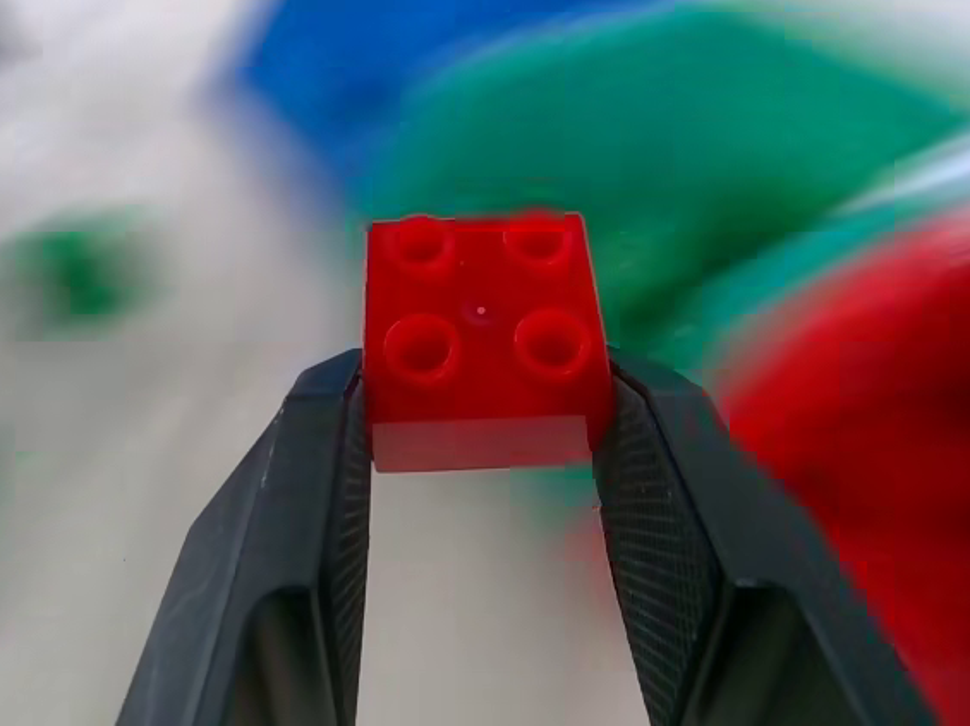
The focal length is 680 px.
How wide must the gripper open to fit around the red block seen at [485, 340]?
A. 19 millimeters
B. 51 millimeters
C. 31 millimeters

C

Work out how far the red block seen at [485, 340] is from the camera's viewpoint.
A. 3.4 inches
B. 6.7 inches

A

